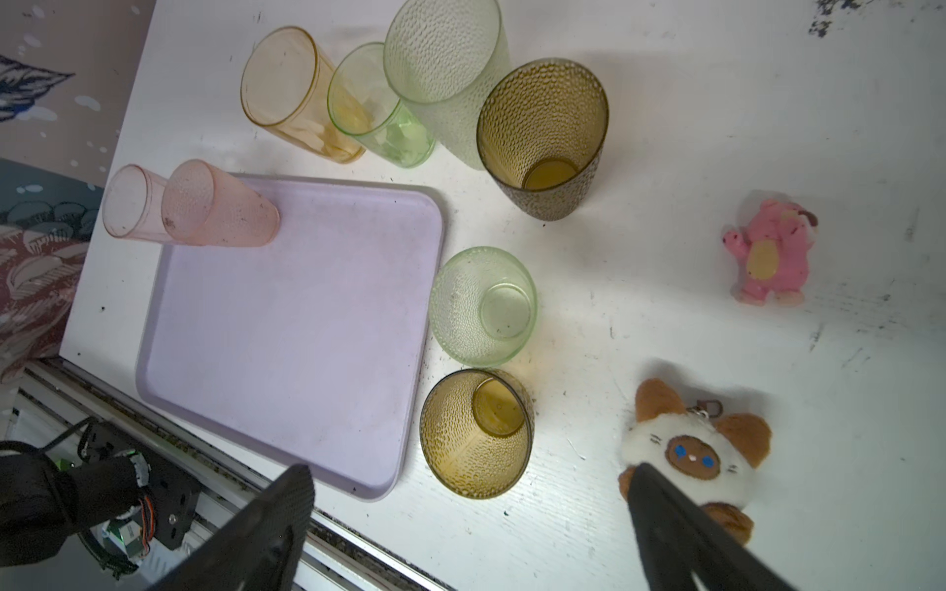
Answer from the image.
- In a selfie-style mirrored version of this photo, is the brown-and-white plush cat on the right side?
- no
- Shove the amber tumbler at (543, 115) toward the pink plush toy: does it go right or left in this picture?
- right
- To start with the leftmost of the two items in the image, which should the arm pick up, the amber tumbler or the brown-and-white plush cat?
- the amber tumbler
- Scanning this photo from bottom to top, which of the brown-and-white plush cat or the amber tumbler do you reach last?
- the amber tumbler
